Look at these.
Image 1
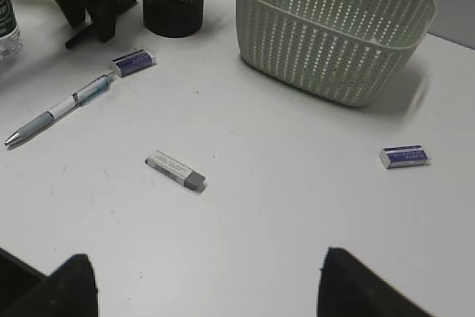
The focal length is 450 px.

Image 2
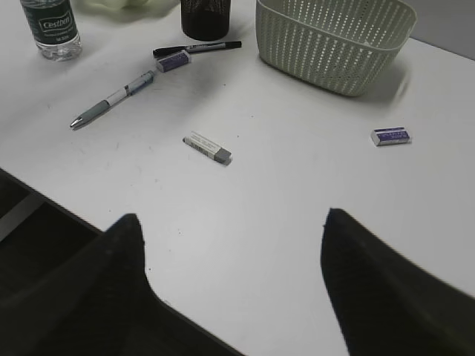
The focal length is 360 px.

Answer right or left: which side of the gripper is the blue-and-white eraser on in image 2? right
